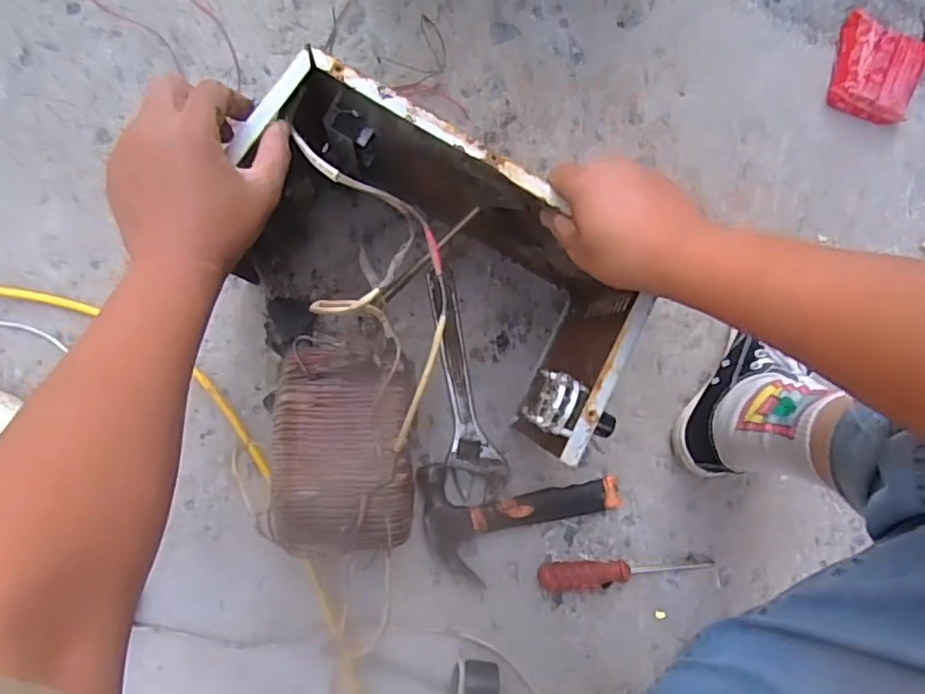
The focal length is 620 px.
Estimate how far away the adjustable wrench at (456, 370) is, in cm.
63.5
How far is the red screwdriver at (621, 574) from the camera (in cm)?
64.1
